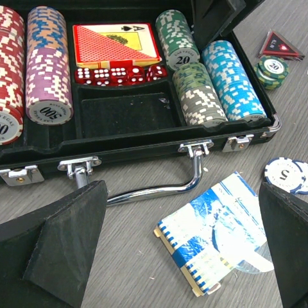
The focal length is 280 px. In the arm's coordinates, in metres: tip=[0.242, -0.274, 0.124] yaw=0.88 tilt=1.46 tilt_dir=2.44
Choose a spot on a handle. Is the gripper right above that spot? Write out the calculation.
Handle: at (153, 188)
Spot straight below the gripper: (168, 237)
Gap right in the picture ≈ -0.015 m
Gap up in the picture ≈ 0.047 m
Picture right, in the arm's axes = (cos(yaw), sin(yaw)) = (cos(0.88), sin(0.88)) = (0.637, 0.771)
Picture up, in the arm's axes = (-sin(yaw), cos(yaw)) = (-0.771, 0.637)
Move = gap right * picture right + gap up * picture up = -0.015 * (0.637, 0.771) + 0.047 * (-0.771, 0.637) = (-0.046, 0.018) m
New position = tip + move = (0.242, -0.274) + (-0.046, 0.018) = (0.196, -0.256) m
Distance to move = sqrt((-0.046)^2 + 0.018^2) = 0.049 m
Lined up (within 0.02 m)? 0.049 >= 0.02, so no
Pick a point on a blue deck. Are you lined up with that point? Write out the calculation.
Blue deck: at (214, 231)
Spot straight below the gripper: (168, 237)
Gap right in the picture ≈ 0.037 m
Gap up in the picture ≈ 0.006 m
Picture right, in the arm's axes = (cos(yaw), sin(yaw)) = (cos(0.88), sin(0.88)) = (0.637, 0.771)
Picture up, in the arm's axes = (-sin(yaw), cos(yaw)) = (-0.771, 0.637)
Move = gap right * picture right + gap up * picture up = 0.037 * (0.637, 0.771) + 0.006 * (-0.771, 0.637) = (0.019, 0.032) m
New position = tip + move = (0.242, -0.274) + (0.019, 0.032) = (0.261, -0.242) m
Distance to move = sqrt(0.019^2 + 0.032^2) = 0.037 m
Lined up (within 0.02 m)? 0.037 >= 0.02, so no
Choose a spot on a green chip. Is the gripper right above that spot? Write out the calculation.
Green chip: at (271, 70)
Spot straight below the gripper: (168, 237)
Gap right in the picture ≈ 0.120 m
Gap up in the picture ≈ 0.212 m
Picture right, in the arm's axes = (cos(yaw), sin(yaw)) = (cos(0.88), sin(0.88)) = (0.637, 0.771)
Picture up, in the arm's axes = (-sin(yaw), cos(yaw)) = (-0.771, 0.637)
Move = gap right * picture right + gap up * picture up = 0.120 * (0.637, 0.771) + 0.212 * (-0.771, 0.637) = (-0.087, 0.228) m
New position = tip + move = (0.242, -0.274) + (-0.087, 0.228) = (0.155, -0.046) m
Distance to move = sqrt((-0.087)^2 + 0.228^2) = 0.244 m
Lined up (within 0.02 m)? 0.244 >= 0.02, so no
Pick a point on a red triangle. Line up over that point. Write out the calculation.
Red triangle: at (282, 47)
Spot straight below the gripper: (168, 237)
Gap right in the picture ≈ 0.153 m
Gap up in the picture ≈ 0.284 m
Picture right, in the arm's axes = (cos(yaw), sin(yaw)) = (cos(0.88), sin(0.88)) = (0.637, 0.771)
Picture up, in the arm's axes = (-sin(yaw), cos(yaw)) = (-0.771, 0.637)
Move = gap right * picture right + gap up * picture up = 0.153 * (0.637, 0.771) + 0.284 * (-0.771, 0.637) = (-0.122, 0.299) m
New position = tip + move = (0.242, -0.274) + (-0.122, 0.299) = (0.120, 0.025) m
Distance to move = sqrt((-0.122)^2 + 0.299^2) = 0.323 m
Lined up to begin with (within 0.02 m)? 0.323 >= 0.02, so no
